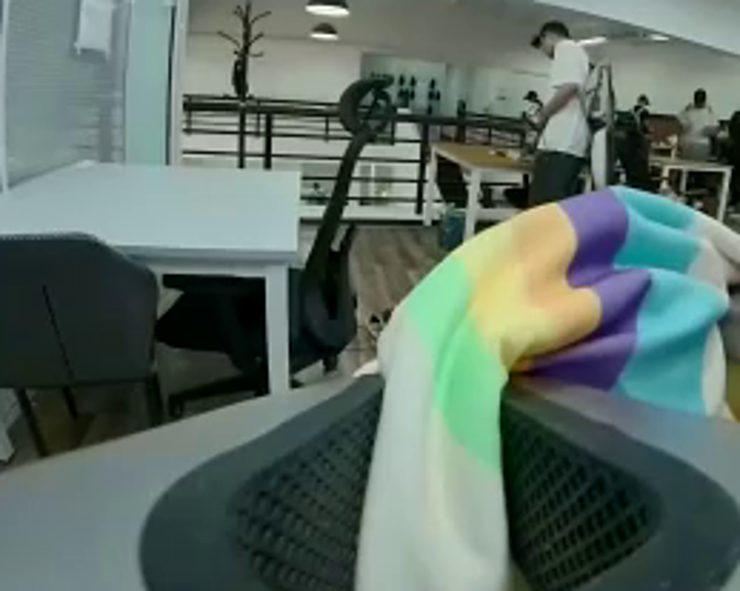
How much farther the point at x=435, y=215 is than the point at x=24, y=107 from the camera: 2.28 m.
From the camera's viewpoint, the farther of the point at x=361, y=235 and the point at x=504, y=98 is the point at x=504, y=98.
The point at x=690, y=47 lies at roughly 3.67 m from the camera.
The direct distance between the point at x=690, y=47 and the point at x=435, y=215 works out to 3.88 m.
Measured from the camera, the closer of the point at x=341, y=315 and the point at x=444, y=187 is the point at x=341, y=315.
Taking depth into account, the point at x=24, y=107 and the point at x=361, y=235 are 2.35 m apart.
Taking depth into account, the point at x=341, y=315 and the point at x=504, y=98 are 4.36 m apart.
